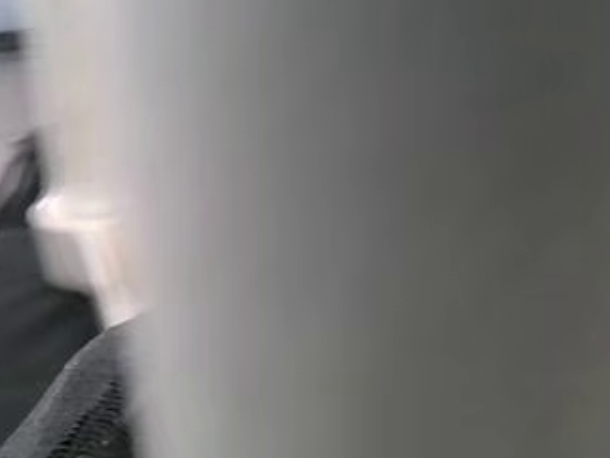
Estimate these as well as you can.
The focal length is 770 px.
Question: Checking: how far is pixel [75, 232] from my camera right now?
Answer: Its depth is about 31.5 cm.

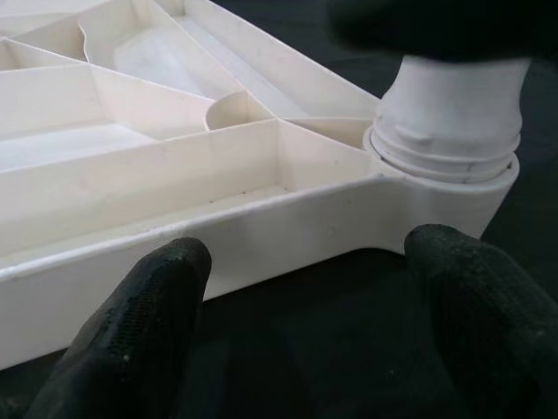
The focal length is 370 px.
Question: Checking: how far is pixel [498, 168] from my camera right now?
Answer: Its depth is about 12.2 cm.

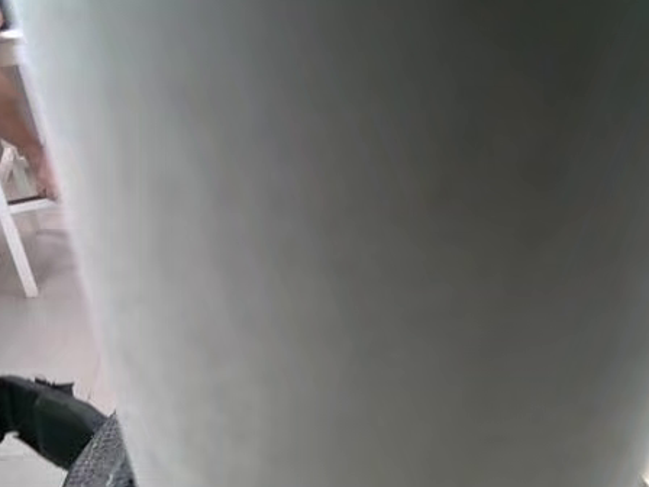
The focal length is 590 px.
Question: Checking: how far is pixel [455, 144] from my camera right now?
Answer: Its depth is about 4.4 cm.

